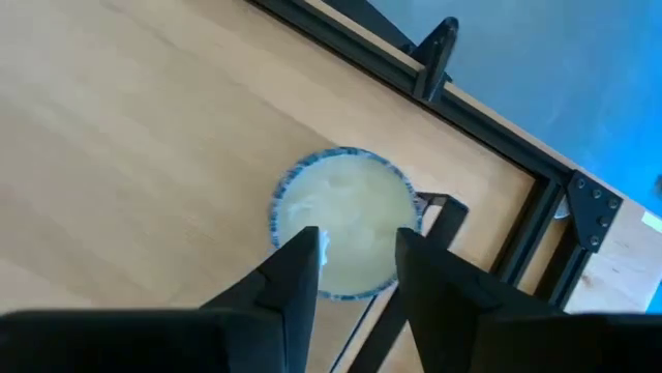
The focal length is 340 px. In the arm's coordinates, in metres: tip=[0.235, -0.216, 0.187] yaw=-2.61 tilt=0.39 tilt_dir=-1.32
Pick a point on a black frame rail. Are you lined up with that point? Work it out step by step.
Black frame rail: pixel (594, 203)
Going straight down, the gripper lands at: (338, 225)
Offset right in the picture ≈ 0.272 m
Offset up in the picture ≈ 0.005 m
Picture right, in the arm's axes = (cos(yaw), sin(yaw)) = (cos(-2.61), sin(-2.61)) = (-0.862, -0.507)
Picture up, in the arm's axes = (-sin(yaw), cos(yaw)) = (0.507, -0.862)
Move = offset right · picture right + offset up · picture up = 0.272 · (-0.862, -0.507) + 0.005 · (0.507, -0.862) = (-0.232, -0.142) m
Goal = tip + move = (0.235, -0.216) + (-0.232, -0.142) = (0.003, -0.358) m
Length of the move = √((-0.232)² + (-0.142)²) = 0.272 m
Lined up (within 0.02 m)? 0.272 ≥ 0.02, so no
